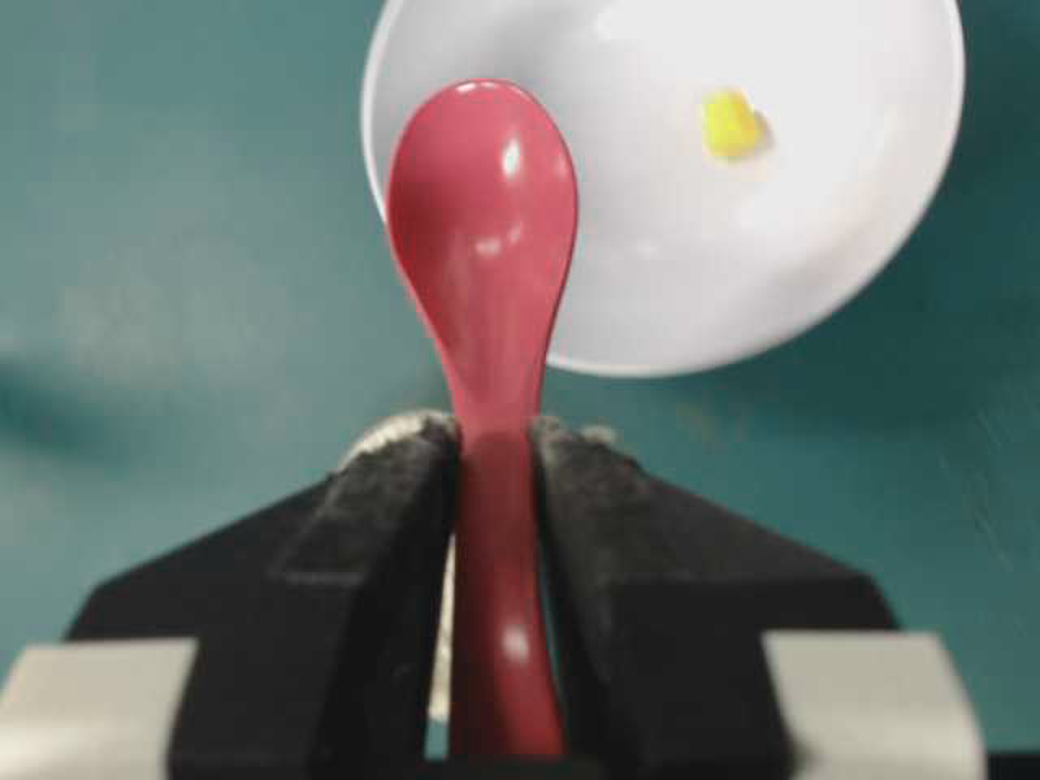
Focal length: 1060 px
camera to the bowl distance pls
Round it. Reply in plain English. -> Roughly 0.27 meters from the viewpoint.
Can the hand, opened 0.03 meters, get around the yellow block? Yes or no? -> Yes.
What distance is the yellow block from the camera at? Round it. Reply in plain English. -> 0.30 meters.
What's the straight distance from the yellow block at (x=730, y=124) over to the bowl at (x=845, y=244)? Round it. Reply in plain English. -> It comes to 0.05 meters.
